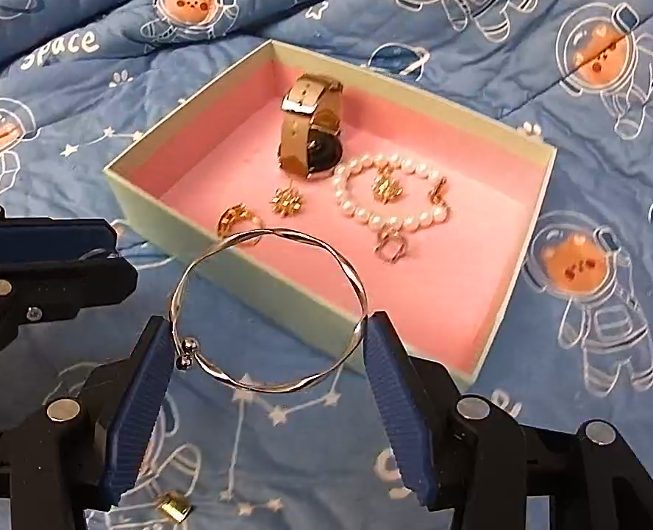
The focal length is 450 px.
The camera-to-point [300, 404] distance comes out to 0.197 metres.
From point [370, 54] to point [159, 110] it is 0.173 metres.
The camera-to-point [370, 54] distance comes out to 0.335 metres.
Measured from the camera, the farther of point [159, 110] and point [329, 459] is point [159, 110].
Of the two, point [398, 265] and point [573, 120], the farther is point [573, 120].
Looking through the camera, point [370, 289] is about 0.232 metres away.
